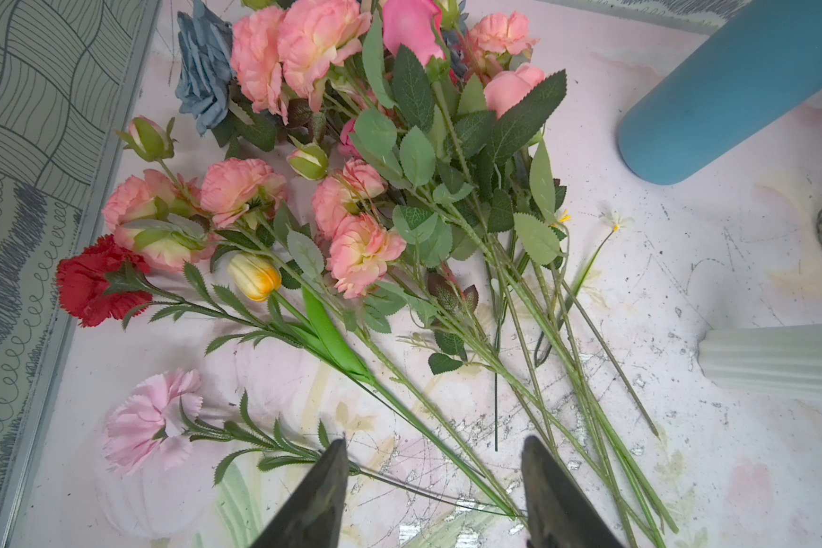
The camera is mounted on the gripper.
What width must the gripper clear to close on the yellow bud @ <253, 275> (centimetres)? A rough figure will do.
4 cm
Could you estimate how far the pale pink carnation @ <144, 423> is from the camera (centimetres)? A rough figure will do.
23 cm
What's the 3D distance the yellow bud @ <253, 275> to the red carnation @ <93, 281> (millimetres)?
108 mm
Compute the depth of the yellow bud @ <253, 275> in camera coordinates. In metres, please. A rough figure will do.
0.27 m
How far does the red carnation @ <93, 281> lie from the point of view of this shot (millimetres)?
239 mm
